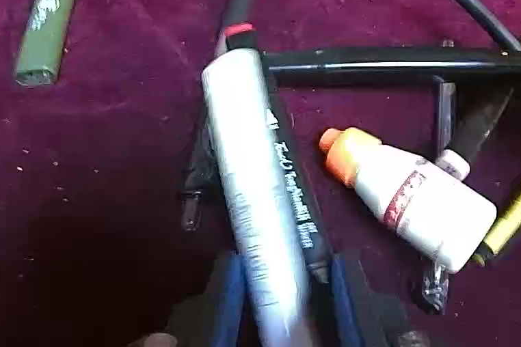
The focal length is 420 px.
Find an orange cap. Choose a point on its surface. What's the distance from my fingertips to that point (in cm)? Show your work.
Where the fingertips would meet: pixel (287, 260), depth ≈ 13.1 cm
Orange cap: pixel (353, 154), depth ≈ 14.7 cm
Ahead = object depth − fingertip depth = 14.7 − 13.1 = 1.6 cm
Right of the fingertips ≈ 2.3 cm
Down from the fingertips ≈ -3.4 cm
Straight-line distance = √(ahead² + right² + down²) = √(1.6² + 2.3² + (-3.4)²) = 4.4 cm
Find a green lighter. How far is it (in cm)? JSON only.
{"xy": [48, 20], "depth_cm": 16.2}
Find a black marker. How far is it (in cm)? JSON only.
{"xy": [301, 191], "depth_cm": 11.8}
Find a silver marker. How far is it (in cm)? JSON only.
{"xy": [257, 184], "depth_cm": 11.3}
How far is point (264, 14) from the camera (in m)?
0.203
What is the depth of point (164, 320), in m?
0.124
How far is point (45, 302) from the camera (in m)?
0.117
